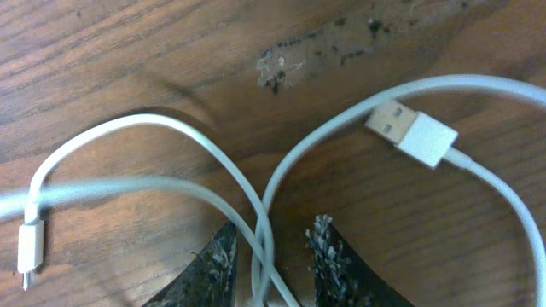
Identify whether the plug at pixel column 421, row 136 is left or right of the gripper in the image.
Right
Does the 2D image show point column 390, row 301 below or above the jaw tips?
Below
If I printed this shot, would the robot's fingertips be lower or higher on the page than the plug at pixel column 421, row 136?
Lower
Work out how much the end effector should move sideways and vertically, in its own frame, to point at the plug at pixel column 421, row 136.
Right 5 cm and up 4 cm
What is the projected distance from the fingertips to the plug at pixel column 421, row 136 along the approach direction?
1 cm
